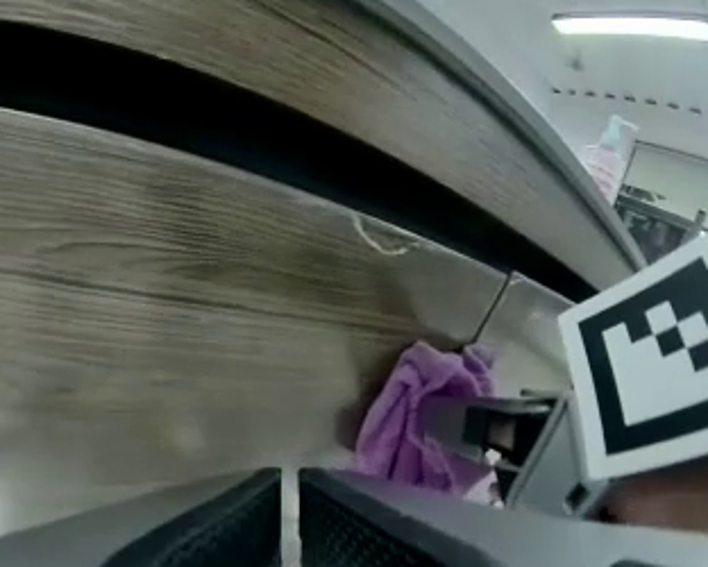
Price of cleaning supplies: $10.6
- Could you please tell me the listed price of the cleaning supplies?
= $10.6
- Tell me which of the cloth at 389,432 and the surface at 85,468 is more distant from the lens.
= cloth at 389,432
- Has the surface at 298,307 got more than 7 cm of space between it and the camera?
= yes
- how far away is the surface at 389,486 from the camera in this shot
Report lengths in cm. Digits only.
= 9.4
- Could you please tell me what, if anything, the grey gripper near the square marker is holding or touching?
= A purple cloth.
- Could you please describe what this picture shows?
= A wide-angle view shows a wood-grain panel with a dark gap above it, a purple cloth against its surface near a grey mechanical gripper, and a black-and-white square marker at the right.
